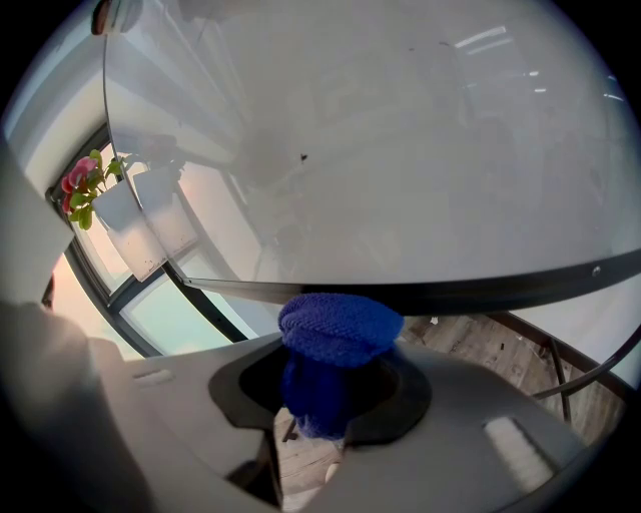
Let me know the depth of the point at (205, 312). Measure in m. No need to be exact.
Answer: 0.32 metres
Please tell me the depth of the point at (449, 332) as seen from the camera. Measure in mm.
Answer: 630 millimetres
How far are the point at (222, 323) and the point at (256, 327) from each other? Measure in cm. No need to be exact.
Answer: 28 centimetres
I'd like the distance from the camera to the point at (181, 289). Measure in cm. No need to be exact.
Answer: 28 centimetres
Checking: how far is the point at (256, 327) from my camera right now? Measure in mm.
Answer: 591 millimetres
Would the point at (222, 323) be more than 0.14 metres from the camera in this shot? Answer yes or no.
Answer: yes
